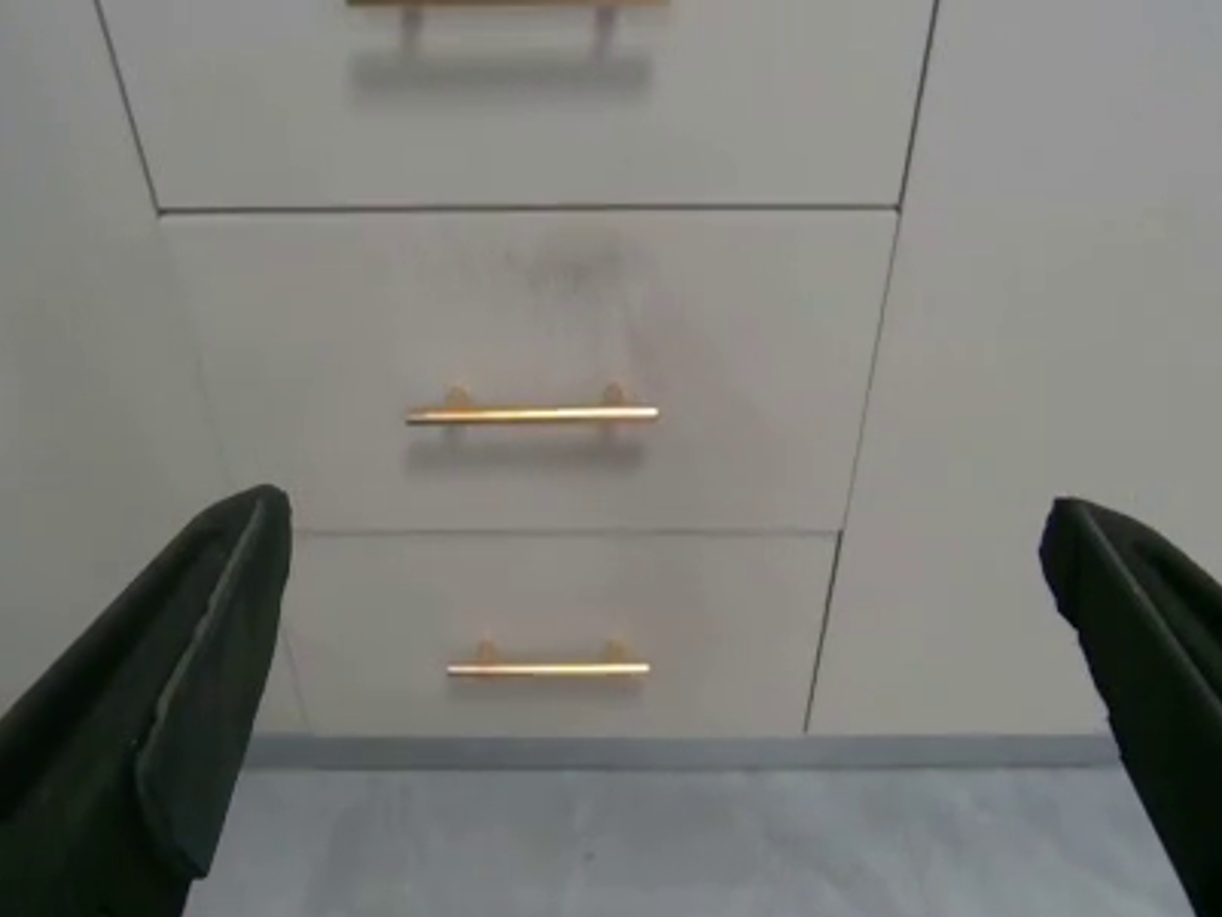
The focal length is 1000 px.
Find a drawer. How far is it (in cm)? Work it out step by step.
Position in the image: (312, 102)
Opposite edges: (132, 105), (912, 105)
Span in pixels = 912 - 132 = 780 px
Physical span ~ 38.5 cm
Distance = focal length * physical span / span in pixels = 1000 * 38.5 / 780 = 49.4 cm
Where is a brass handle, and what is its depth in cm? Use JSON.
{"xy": [455, 412], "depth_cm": 58.5}
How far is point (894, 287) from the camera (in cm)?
55.2
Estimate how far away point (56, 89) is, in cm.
48.6
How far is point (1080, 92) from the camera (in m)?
0.485
